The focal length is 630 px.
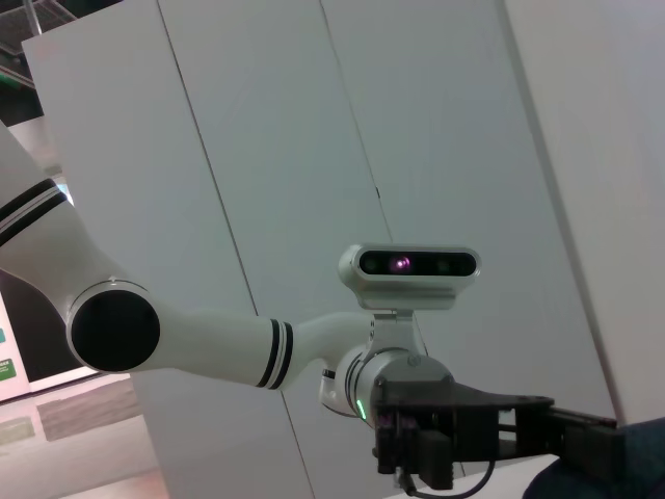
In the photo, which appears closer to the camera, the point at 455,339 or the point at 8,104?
the point at 455,339

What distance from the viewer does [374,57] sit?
1.30 metres

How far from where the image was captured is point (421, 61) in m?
1.29

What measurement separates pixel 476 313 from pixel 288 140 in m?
0.54

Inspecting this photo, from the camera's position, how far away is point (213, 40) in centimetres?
133.0

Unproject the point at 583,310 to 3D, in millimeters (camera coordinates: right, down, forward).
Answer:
(498, 120, 1295)

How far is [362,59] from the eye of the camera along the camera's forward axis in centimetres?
130.2

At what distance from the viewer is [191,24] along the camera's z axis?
133.2 cm

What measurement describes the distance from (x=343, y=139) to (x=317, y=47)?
196 millimetres

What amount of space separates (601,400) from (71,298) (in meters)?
1.11

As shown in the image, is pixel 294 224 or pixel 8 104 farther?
pixel 8 104

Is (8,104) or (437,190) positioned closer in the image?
(437,190)

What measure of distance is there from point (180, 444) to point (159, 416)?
0.08 metres

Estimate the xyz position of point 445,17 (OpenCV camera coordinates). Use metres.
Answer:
(0.212, -0.470, 1.272)

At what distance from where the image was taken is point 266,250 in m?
1.37

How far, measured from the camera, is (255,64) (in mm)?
1326

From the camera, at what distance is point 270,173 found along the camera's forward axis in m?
1.35

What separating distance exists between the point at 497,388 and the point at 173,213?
794mm

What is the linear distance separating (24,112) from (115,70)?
3.42 m

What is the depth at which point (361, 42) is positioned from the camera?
129.8 cm

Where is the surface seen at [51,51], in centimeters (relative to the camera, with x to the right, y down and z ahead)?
(-62.6, -43.5, 138.0)
